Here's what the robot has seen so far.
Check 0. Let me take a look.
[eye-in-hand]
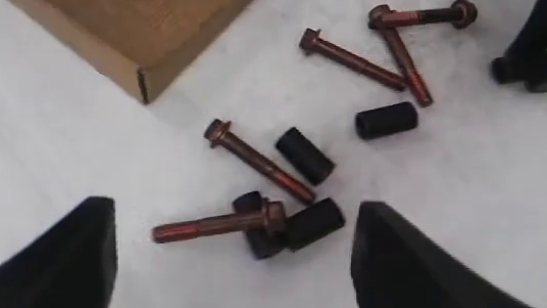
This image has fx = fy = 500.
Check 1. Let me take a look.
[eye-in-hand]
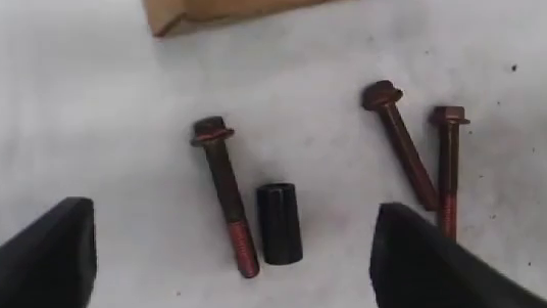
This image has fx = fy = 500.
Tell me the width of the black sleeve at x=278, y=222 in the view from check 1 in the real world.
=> 17 mm.
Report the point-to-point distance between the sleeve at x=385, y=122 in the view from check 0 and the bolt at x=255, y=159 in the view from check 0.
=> 80 mm.
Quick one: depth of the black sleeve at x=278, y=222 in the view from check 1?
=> 220 mm.
